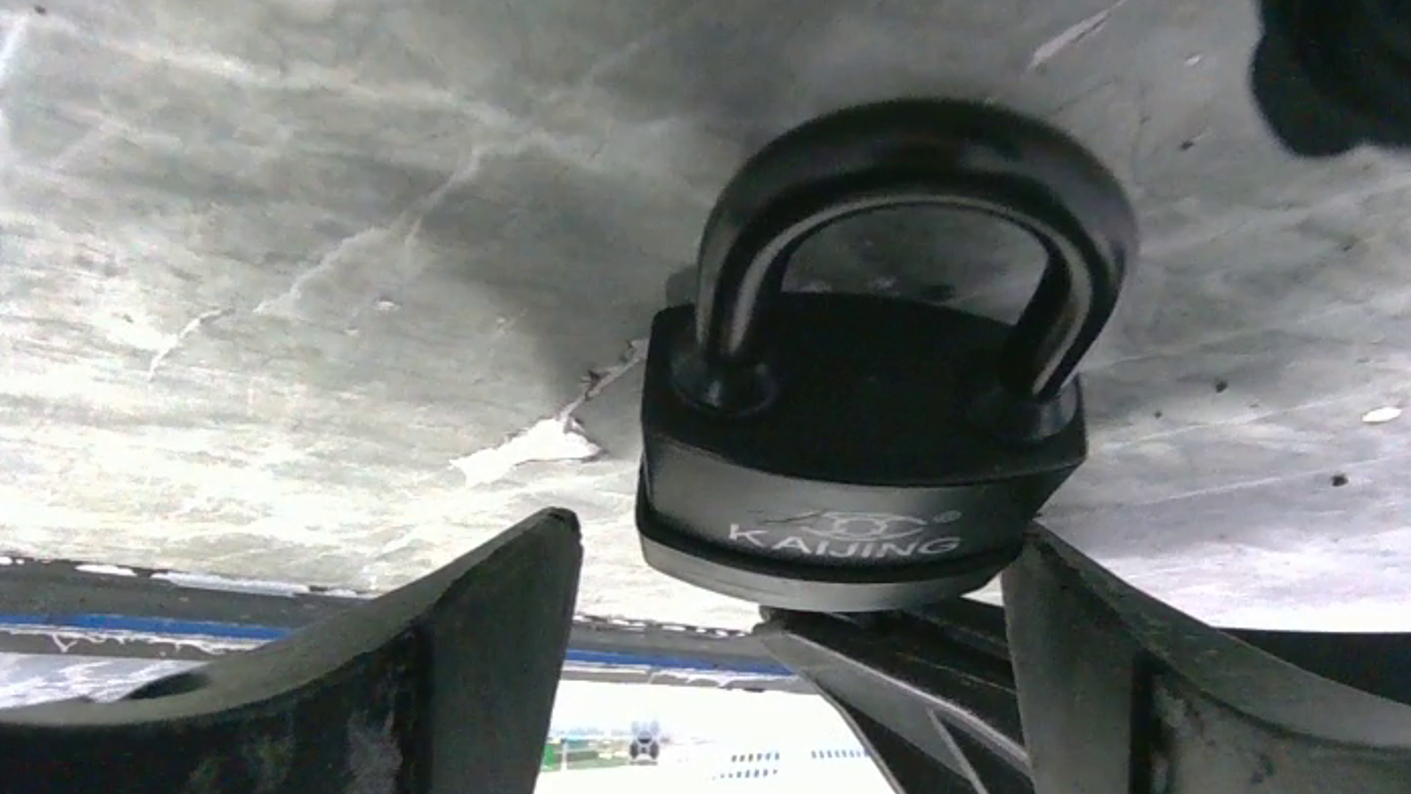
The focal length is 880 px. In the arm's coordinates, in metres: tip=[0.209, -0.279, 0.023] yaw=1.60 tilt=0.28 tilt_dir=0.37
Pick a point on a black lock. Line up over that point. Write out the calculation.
Black lock: pixel (867, 420)
Going straight down, the gripper lands at: (783, 446)
Error right in the image ≈ 0.010 m
Error up in the image ≈ 0.050 m
Image right, in the arm's axes = (cos(yaw), sin(yaw)) = (cos(1.60), sin(1.60)) = (-0.029, 1.000)
Image up, in the arm's axes = (-sin(yaw), cos(yaw)) = (-1.000, -0.029)
Move = error right * image right + error up * image up = 0.010 * (-0.029, 1.000) + 0.050 * (-1.000, -0.029) = (-0.050, 0.009) m
Goal = tip + move = (0.209, -0.279) + (-0.050, 0.009) = (0.159, -0.270) m
Distance to move = sqrt((-0.050)^2 + 0.009^2) = 0.051 m
Already lined up (within 0.02 m)? 0.051 >= 0.02, so no
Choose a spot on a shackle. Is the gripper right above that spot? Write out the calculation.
Shackle: pixel (962, 156)
Going straight down, the gripper lands at: (783, 446)
Error right in the image ≈ 0.018 m
Error up in the image ≈ 0.084 m
Image right, in the arm's axes = (cos(yaw), sin(yaw)) = (cos(1.60), sin(1.60)) = (-0.029, 1.000)
Image up, in the arm's axes = (-sin(yaw), cos(yaw)) = (-1.000, -0.029)
Move = error right * image right + error up * image up = 0.018 * (-0.029, 1.000) + 0.084 * (-1.000, -0.029) = (-0.085, 0.016) m
Goal = tip + move = (0.209, -0.279) + (-0.085, 0.016) = (0.124, -0.263) m
Distance to move = sqrt((-0.085)^2 + 0.016^2) = 0.086 m
Lined up (within 0.02 m)? 0.086 >= 0.02, so no
